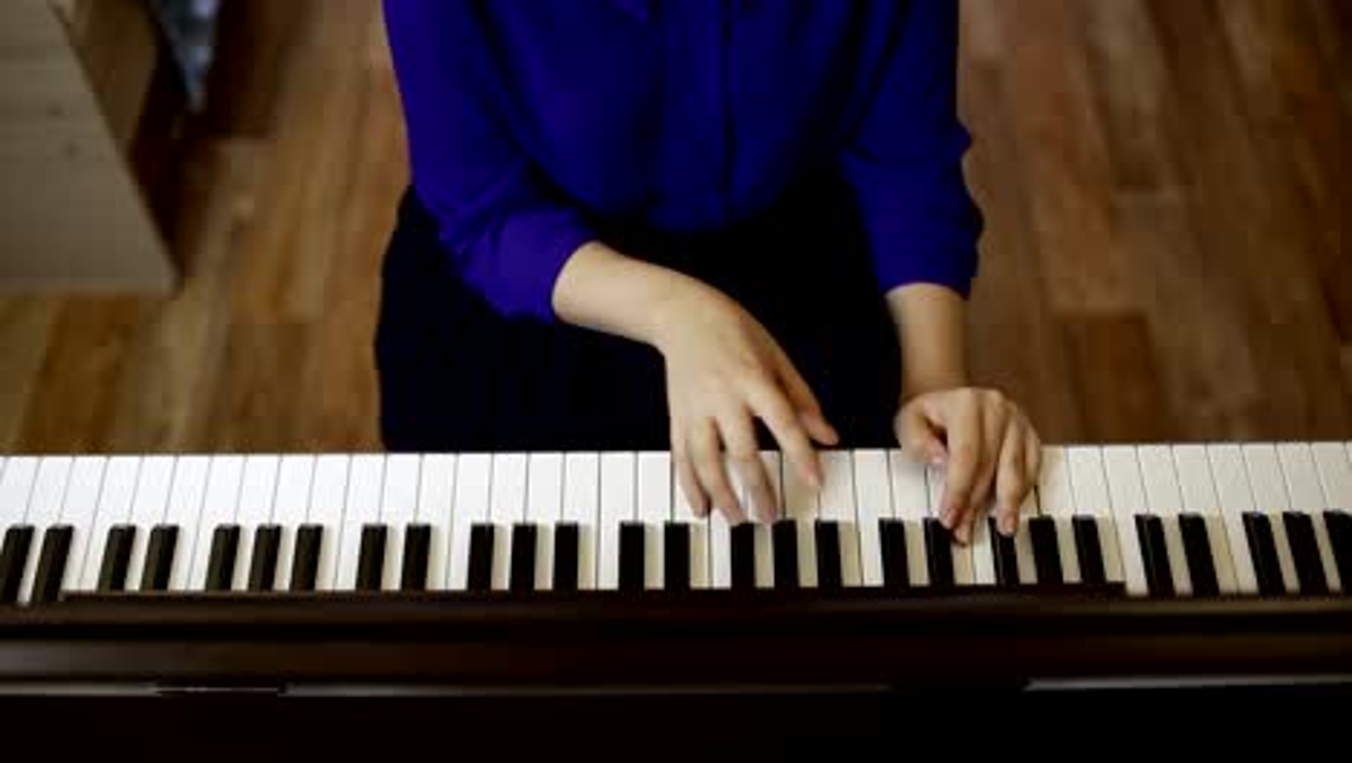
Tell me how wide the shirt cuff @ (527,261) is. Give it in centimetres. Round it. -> The shirt cuff @ (527,261): about 9 centimetres.
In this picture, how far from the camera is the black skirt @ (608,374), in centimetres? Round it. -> Somewhere near 157 centimetres.
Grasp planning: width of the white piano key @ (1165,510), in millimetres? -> Looks like 20 millimetres.
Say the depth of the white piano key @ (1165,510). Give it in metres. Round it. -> The camera is 1.38 metres from the white piano key @ (1165,510).
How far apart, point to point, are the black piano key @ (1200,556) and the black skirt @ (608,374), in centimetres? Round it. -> That's roughly 47 centimetres.
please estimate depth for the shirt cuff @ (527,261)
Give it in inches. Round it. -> Maybe 58 inches.
